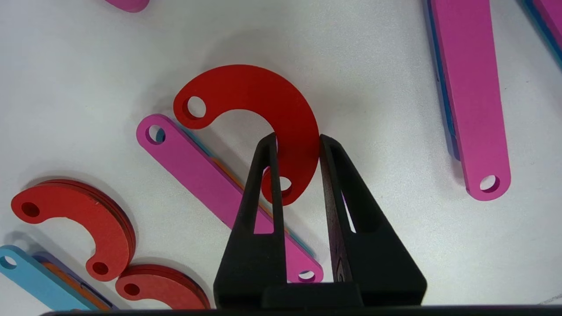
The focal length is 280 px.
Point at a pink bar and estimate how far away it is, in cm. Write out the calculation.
Pixel: (463, 16)
Opposite edges: (450, 101), (499, 95)
Size in pixels = √((499 − 450)² + (101 − 95)²) = 49 px
Real size ≈ 2.1 cm
Depth = focal length × real size / size in pixels = 280 × 2.1 / 49 = 12.0 cm
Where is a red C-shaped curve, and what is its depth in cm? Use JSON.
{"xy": [235, 87], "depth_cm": 12.0}
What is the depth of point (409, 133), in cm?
14.1
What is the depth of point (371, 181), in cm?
15.1
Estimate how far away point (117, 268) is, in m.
0.17
